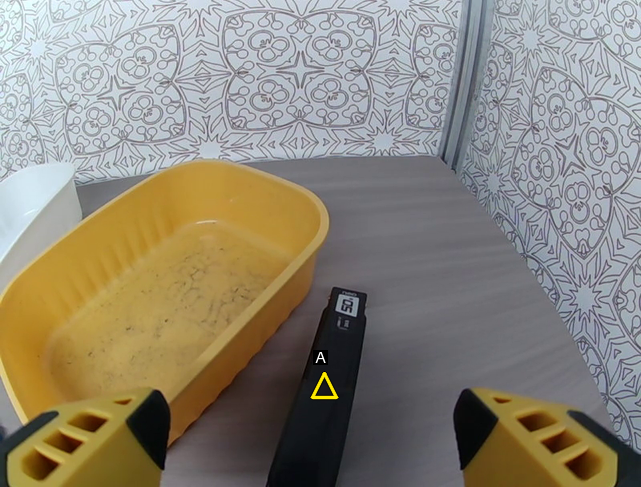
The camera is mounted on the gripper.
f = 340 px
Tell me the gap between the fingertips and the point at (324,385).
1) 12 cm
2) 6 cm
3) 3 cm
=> 2
